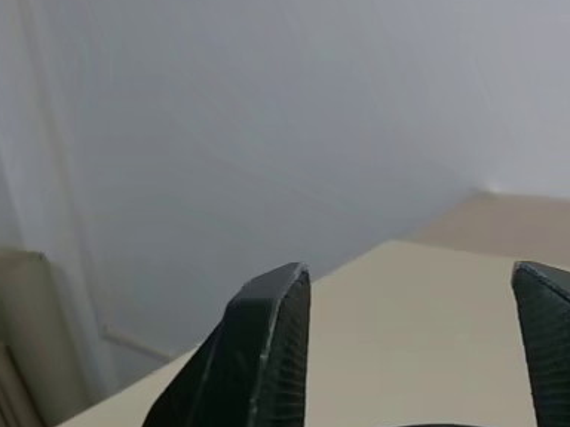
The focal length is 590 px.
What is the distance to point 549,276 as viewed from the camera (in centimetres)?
8.6

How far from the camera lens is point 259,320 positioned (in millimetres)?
75

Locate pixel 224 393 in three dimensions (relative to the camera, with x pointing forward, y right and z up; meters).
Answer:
(0.065, -0.006, -0.020)

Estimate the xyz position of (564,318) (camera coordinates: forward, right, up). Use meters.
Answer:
(0.073, 0.037, -0.014)

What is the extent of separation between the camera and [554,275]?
0.282 feet

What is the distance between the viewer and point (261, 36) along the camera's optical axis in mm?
787

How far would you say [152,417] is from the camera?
68mm

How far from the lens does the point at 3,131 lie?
1.152 metres

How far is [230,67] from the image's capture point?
2.712ft

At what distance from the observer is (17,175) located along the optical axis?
1182 millimetres

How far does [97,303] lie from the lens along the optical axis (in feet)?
4.227
